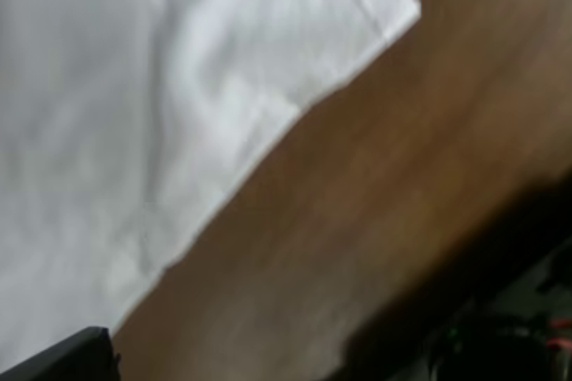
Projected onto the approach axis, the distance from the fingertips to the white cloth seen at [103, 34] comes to 0.15 m.
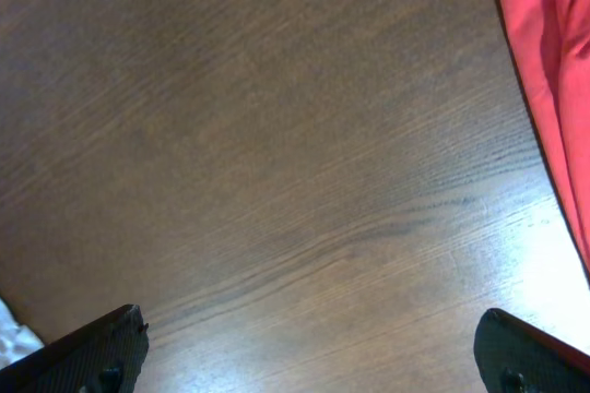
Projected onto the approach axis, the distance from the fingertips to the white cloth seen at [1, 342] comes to 0.18 m.
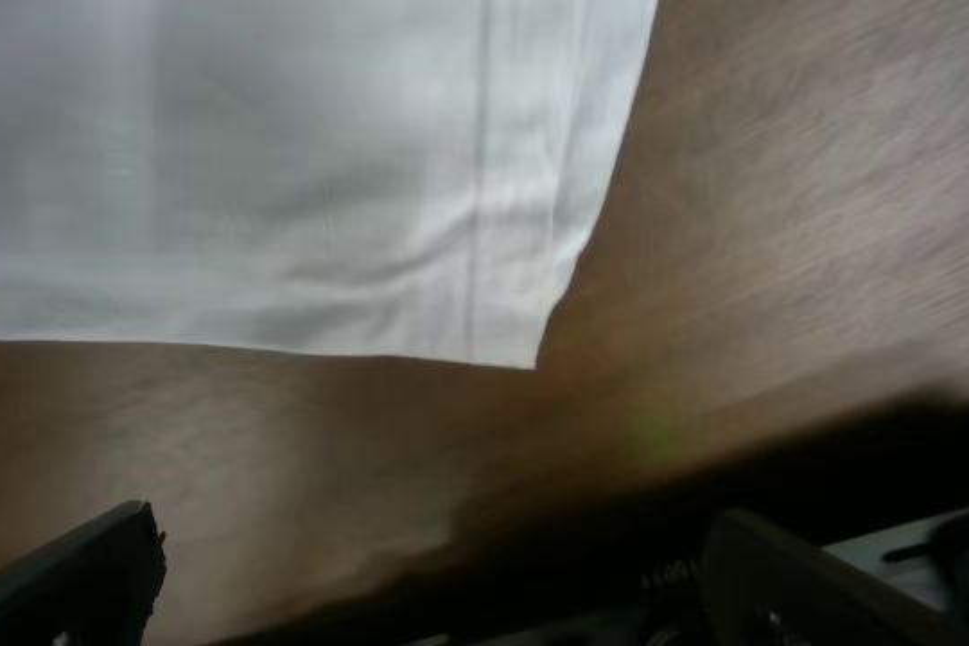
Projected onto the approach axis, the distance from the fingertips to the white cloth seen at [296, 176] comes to 0.08 m.
